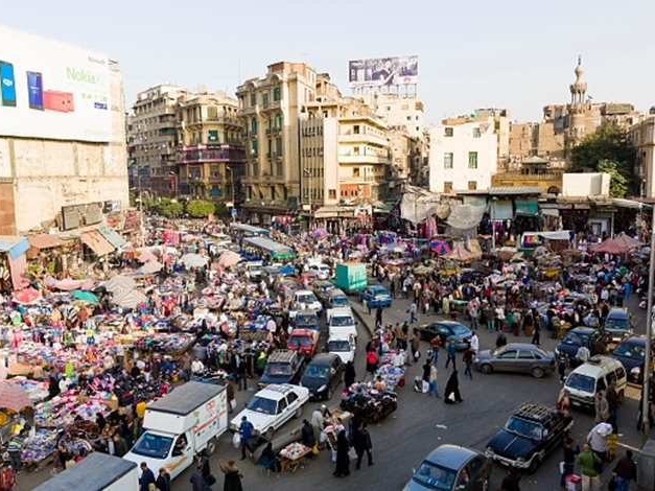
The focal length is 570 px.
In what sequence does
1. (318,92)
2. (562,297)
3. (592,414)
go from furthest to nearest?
(318,92) → (562,297) → (592,414)

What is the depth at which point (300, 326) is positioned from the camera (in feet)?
75.1

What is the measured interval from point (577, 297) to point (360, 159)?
3600 cm

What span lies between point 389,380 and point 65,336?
13.5 m

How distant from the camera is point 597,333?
65.2 feet

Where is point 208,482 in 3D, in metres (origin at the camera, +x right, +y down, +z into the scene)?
(-2.49, 4.95, 11.90)

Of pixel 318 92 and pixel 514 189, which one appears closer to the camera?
pixel 514 189

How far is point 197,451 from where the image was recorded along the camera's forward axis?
13485 mm

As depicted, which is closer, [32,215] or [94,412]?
[94,412]

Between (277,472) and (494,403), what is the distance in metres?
6.96

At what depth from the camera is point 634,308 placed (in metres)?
26.6

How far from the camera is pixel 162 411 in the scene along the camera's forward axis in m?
13.1

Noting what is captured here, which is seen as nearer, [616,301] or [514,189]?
[616,301]

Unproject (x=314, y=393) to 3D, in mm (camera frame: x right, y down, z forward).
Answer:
(-377, 4416, 17074)

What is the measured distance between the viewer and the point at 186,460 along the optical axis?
43.1ft

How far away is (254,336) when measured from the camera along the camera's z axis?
21.9 m

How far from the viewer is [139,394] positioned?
55.2 feet

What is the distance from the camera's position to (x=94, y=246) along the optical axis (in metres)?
40.0

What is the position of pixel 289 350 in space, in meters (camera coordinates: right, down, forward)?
(-1.29, 3.59, 19.54)

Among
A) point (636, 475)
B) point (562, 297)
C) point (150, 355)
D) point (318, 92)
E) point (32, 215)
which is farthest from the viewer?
point (318, 92)

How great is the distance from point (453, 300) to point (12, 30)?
115ft

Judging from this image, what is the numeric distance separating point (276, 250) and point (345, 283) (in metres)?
7.84

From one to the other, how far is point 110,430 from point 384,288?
690 inches
